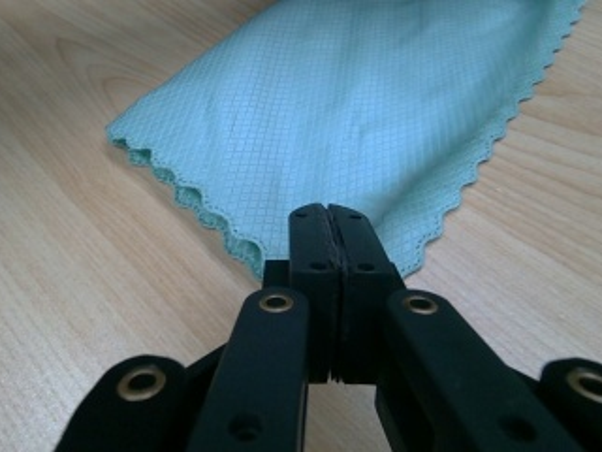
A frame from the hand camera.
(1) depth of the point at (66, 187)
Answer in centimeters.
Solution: 14.6
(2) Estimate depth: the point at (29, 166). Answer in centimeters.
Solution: 15.2
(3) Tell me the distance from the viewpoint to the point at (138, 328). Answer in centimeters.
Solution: 11.7
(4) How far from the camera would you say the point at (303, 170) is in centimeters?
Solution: 14.7
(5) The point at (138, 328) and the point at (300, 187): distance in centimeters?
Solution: 6.9
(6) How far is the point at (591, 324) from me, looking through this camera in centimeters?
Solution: 11.7
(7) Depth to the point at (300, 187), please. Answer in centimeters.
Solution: 14.3
